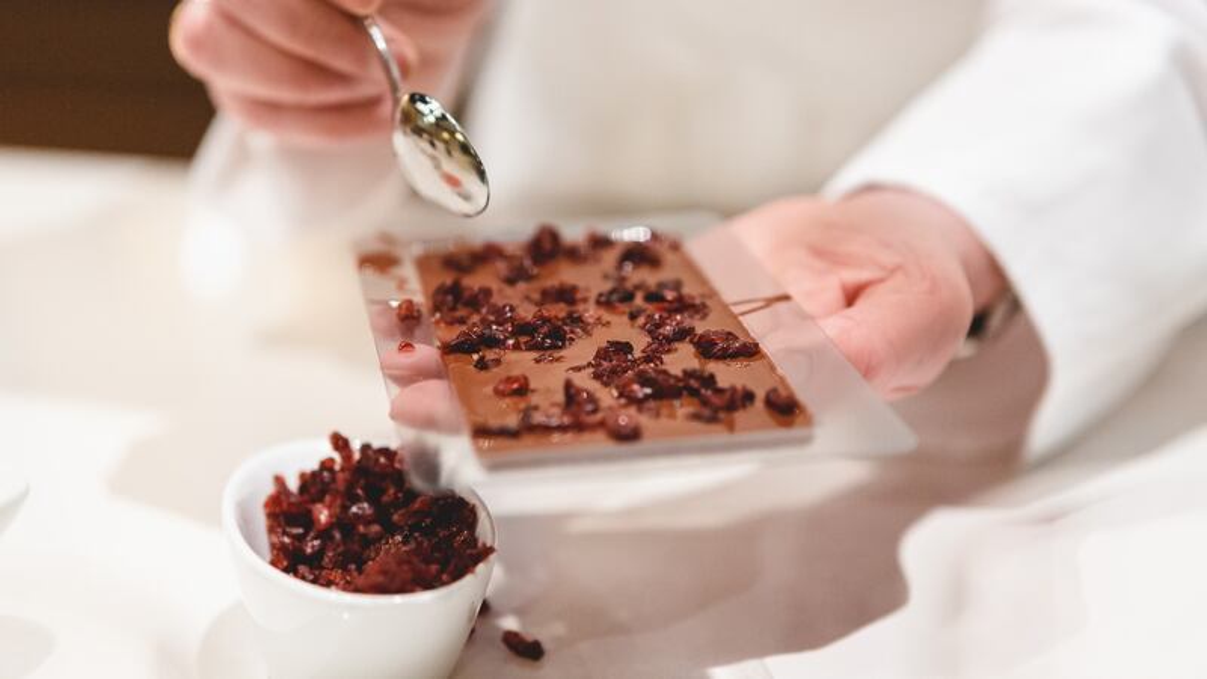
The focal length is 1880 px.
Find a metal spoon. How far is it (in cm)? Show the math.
Pixel: (430, 142)
Endpoints: (361, 18), (472, 216)
Size in the image = √((472 - 361)² + (216 - 18)²) = 227 px
Actual size ≈ 7.1 cm
Distance from the camera = focal length × actual size / size in the image = 1880 × 7.1 / 227 = 58.8 cm
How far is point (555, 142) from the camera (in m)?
0.757
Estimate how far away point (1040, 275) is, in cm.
64.0
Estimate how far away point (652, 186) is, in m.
0.772
